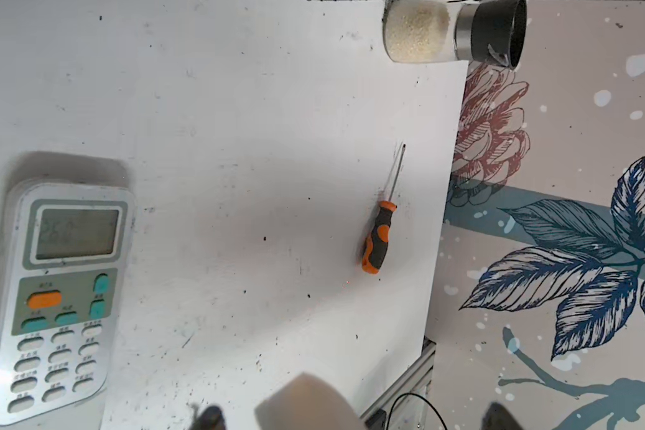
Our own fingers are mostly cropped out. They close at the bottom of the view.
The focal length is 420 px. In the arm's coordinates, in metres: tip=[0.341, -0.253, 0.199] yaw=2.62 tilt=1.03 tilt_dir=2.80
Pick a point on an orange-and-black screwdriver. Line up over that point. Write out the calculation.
Orange-and-black screwdriver: at (377, 240)
Going straight down, the gripper lands at: (1, 243)
Offset right in the image ~ 0.324 m
Offset up in the image ~ -0.125 m
Image right, in the arm's axes = (cos(yaw), sin(yaw)) = (cos(2.62), sin(2.62)) = (-0.867, 0.498)
Image up, in the arm's axes = (-sin(yaw), cos(yaw)) = (-0.498, -0.867)
Move = offset right * image right + offset up * image up = 0.324 * (-0.867, 0.498) + (-0.125) * (-0.498, -0.867) = (-0.219, 0.270) m
New position = tip + move = (0.341, -0.253) + (-0.219, 0.270) = (0.122, 0.017) m
Length of the move = sqrt((-0.219)**2 + 0.270**2) = 0.348 m
Lined up to begin with (within 0.02 m)? 0.348 >= 0.02, so no
